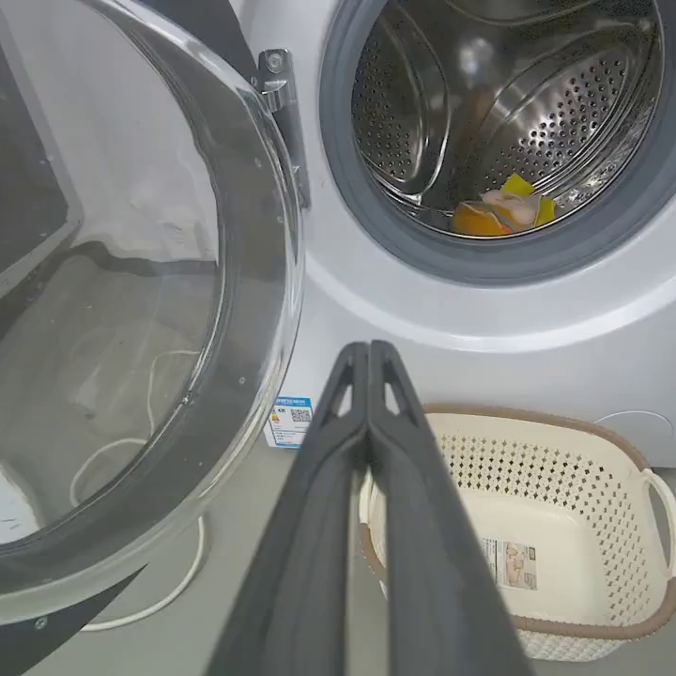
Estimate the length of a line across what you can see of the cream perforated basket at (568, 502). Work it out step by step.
Real size ≈ 25.1 cm
Edge pixels: (531, 414), (627, 640)
Size in pixels = √((627 − 531)² + (640 − 414)²) = 246 px
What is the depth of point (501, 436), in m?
0.59
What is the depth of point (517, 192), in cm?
72.4
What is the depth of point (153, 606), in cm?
56.0
